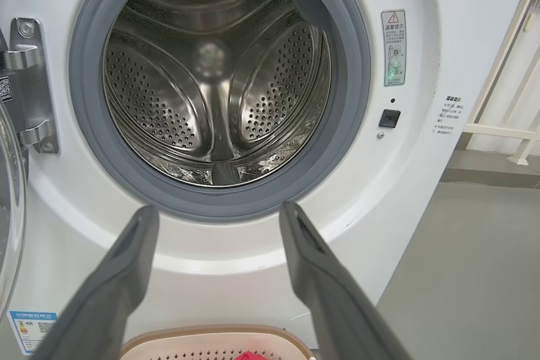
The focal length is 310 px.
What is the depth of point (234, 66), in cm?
65.5
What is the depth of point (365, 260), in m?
0.462
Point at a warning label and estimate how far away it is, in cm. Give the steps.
Location: (394, 29)
Edges: (393, 10), (396, 85)
Apparent span = sqrt((396 - 393)^2 + (85 - 10)^2) = 75 px
Actual span ≈ 8.2 cm
Depth = focal length * actual span / apparent span = 310 * 8.2 / 75 = 33.9 cm
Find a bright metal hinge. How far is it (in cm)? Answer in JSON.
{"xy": [14, 66], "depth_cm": 27.7}
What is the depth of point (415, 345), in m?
0.610
